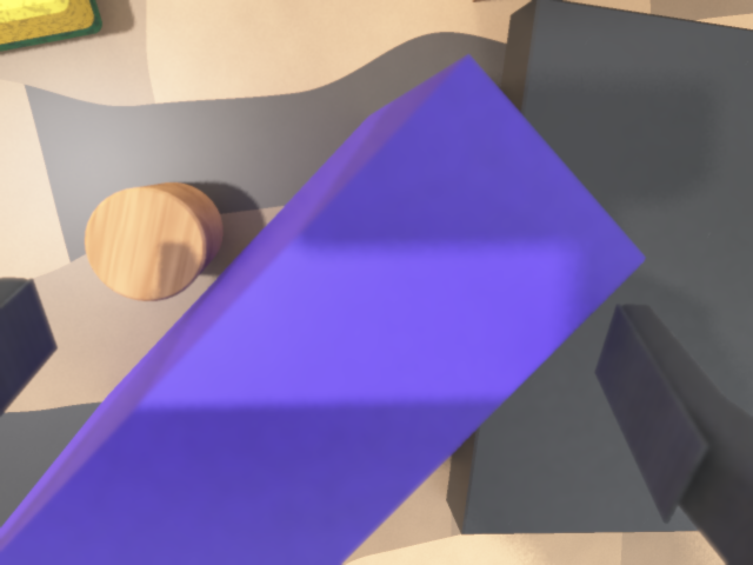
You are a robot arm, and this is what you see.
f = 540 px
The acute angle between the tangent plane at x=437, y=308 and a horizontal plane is 0 deg.
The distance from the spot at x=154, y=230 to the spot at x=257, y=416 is 7.7 cm.
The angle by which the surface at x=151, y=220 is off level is 0 deg.
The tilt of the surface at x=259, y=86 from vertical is 90 deg.
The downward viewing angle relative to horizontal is 75 deg.
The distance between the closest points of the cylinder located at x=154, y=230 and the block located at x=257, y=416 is 0.5 cm.
